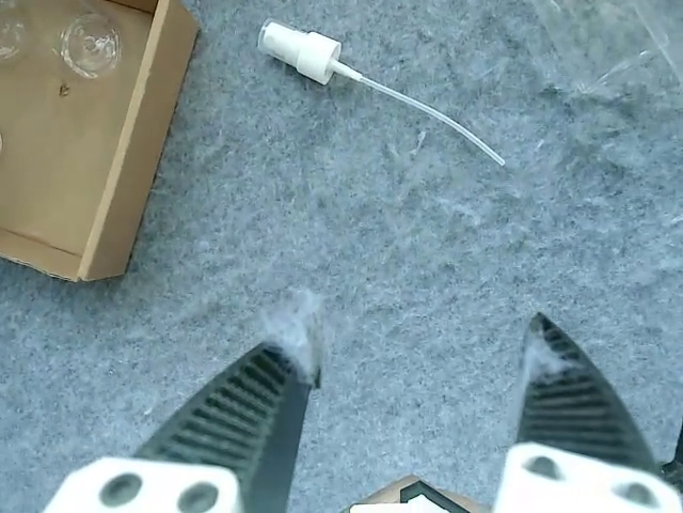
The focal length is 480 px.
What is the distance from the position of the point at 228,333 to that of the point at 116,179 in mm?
105

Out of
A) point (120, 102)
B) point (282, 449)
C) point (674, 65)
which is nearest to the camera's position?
point (282, 449)

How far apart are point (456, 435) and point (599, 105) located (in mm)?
196

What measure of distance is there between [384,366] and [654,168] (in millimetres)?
180

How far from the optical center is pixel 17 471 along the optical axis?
299mm

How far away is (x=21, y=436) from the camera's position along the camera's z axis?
29.8 cm

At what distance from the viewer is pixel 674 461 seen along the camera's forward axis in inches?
10.21

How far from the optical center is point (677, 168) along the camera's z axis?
0.256 meters

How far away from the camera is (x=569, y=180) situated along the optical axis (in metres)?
0.262

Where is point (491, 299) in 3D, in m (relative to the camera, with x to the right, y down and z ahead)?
(0.084, 0.025, 0.268)

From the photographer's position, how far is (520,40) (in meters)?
0.262

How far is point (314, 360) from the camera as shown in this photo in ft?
0.376

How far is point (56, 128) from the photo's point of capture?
0.946 feet

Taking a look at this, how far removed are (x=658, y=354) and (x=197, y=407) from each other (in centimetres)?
25.9

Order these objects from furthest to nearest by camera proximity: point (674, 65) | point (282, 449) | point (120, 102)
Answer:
1. point (120, 102)
2. point (674, 65)
3. point (282, 449)

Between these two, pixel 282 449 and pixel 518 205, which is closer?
pixel 282 449

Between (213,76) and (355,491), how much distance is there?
0.253 meters

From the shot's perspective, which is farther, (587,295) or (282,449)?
(587,295)

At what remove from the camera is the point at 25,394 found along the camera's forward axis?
0.976 ft

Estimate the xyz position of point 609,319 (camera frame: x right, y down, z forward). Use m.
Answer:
(0.146, 0.035, 0.262)

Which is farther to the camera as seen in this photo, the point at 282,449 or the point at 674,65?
the point at 674,65

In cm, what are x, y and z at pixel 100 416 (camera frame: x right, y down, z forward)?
(-14.5, 9.7, 29.3)

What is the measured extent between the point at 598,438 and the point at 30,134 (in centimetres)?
32.7
